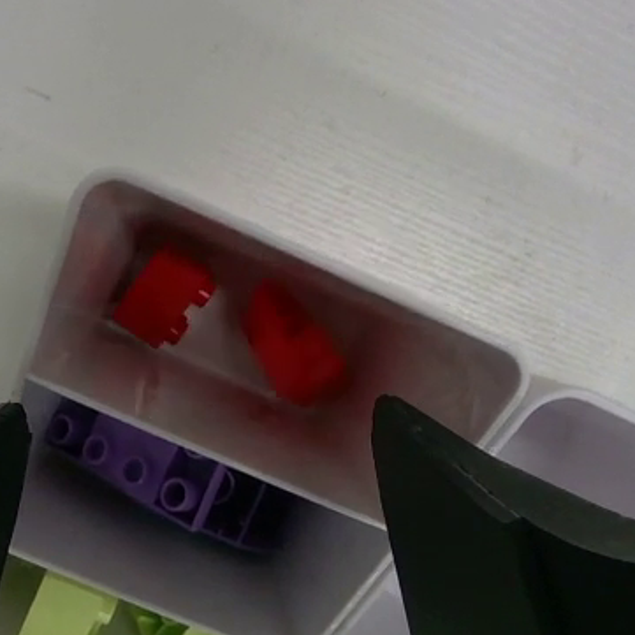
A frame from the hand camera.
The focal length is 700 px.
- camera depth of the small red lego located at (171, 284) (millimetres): 226
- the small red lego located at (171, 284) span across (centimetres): 1.9
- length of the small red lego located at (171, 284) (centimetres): 3.0
